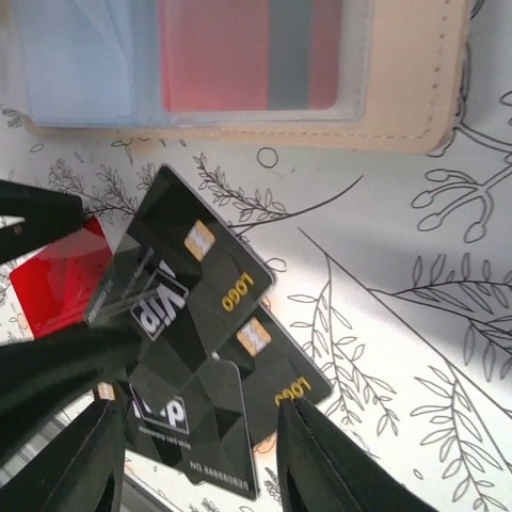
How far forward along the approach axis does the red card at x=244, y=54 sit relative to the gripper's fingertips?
The along-axis distance from the fingertips to the red card at x=244, y=54 works out to 5.1cm.
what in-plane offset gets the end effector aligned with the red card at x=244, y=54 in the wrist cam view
Lining the jaws up with the red card at x=244, y=54 requires a translation of 0.8cm to the right and 6.9cm up.
